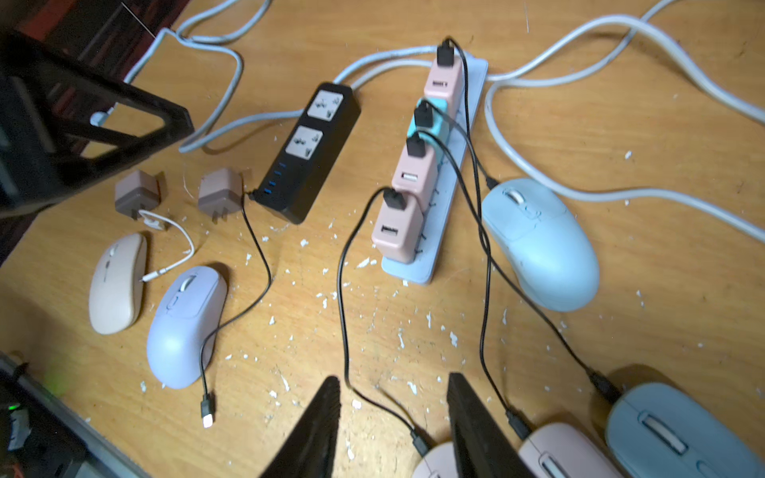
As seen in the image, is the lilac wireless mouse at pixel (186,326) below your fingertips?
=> no
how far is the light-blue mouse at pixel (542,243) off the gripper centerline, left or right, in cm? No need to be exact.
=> 11 centimeters to the right
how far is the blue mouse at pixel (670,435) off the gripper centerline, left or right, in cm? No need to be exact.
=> 16 centimeters to the right
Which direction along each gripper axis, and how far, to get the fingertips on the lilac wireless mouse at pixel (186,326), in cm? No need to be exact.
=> 20 centimeters to the left, 10 centimeters down, 13 centimeters forward
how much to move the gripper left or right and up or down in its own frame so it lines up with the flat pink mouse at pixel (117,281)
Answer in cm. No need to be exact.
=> 31 centimeters to the left, 9 centimeters down
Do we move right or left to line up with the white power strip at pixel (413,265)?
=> right
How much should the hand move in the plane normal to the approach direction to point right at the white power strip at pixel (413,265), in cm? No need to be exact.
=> 2 centimeters to the right, 3 centimeters down
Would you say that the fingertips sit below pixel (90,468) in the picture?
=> no
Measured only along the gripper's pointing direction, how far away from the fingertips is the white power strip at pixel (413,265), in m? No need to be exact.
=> roughly 0.13 meters
